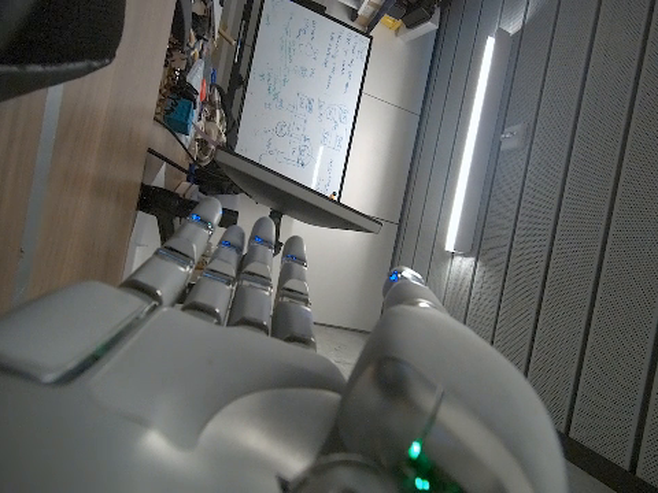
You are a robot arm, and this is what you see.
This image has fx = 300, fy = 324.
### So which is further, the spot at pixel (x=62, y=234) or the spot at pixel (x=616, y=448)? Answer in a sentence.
For the spot at pixel (x=62, y=234) versus the spot at pixel (x=616, y=448), the deeper object is the spot at pixel (x=616, y=448).

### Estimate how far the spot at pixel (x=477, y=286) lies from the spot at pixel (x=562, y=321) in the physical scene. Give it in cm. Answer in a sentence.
The real-world distance between the spot at pixel (x=562, y=321) and the spot at pixel (x=477, y=286) is approximately 46 cm.

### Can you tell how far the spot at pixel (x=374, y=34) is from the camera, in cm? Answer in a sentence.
From where the picture was taken, the spot at pixel (x=374, y=34) is about 252 cm away.

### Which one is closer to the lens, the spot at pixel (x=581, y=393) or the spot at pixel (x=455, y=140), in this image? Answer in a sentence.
Between the spot at pixel (x=455, y=140) and the spot at pixel (x=581, y=393), the nearer to the camera turns out to be the spot at pixel (x=581, y=393).

